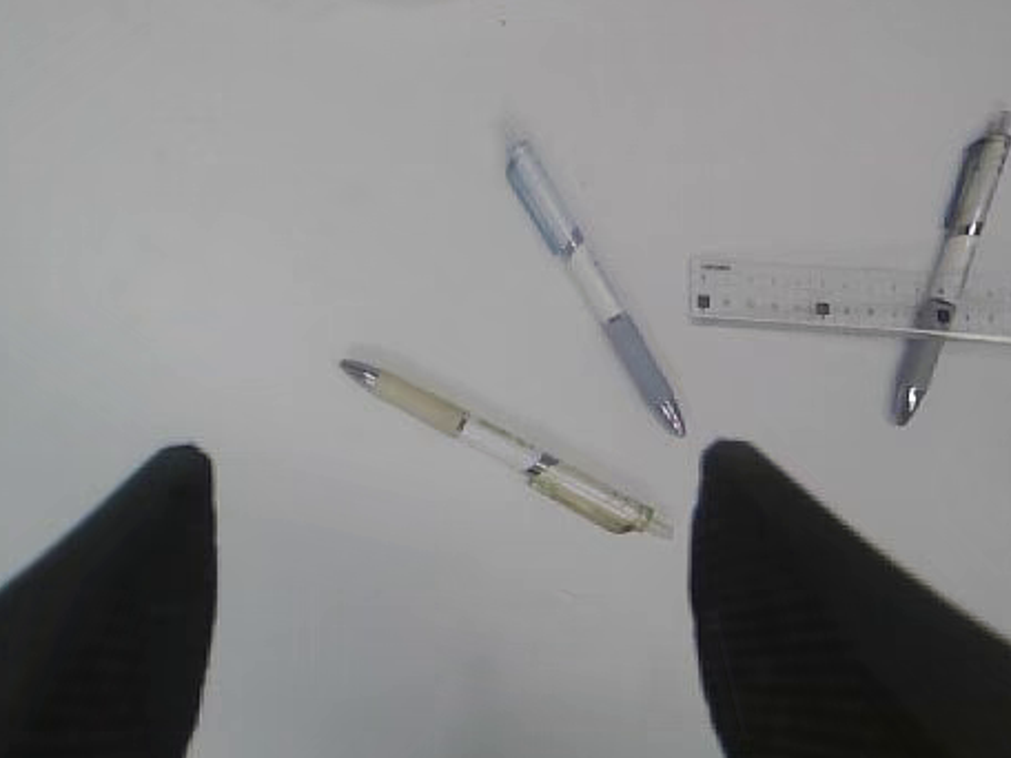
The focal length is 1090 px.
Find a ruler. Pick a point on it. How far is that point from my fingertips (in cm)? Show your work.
Where the fingertips would meet: pixel (455, 520), depth ≈ 12.0 cm
Ruler: pixel (732, 291), depth ≈ 47.2 cm
Forward = object depth − fingertip depth = 47.2 − 12.0 = 35.2 cm
Right of the fingertips ≈ 12.6 cm
Down from the fingertips ≈ -0.6 cm
Distance = √(forward² + right² + down²) = √(35.2² + 12.6² + (-0.6)²) = 37.4 cm
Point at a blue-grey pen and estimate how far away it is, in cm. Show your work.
Pixel: (564, 238)
Edges: (510, 148), (681, 435)
Apparent size = √((681 − 510)² + (435 − 148)²) = 334 px
Real size ≈ 14.0 cm
Distance from the camera = focal length × real size / apparent size = 1090 × 14.0 / 334 = 45.7 cm
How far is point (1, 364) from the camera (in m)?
0.440
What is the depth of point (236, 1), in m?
0.472
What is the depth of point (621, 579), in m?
0.447
